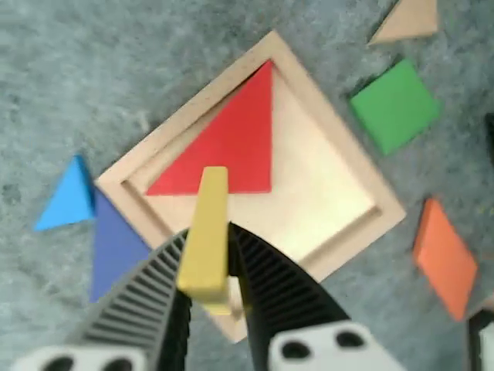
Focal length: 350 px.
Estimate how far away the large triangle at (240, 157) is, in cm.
18.3
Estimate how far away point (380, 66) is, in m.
0.183
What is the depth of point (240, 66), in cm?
17.7
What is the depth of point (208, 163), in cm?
18.2
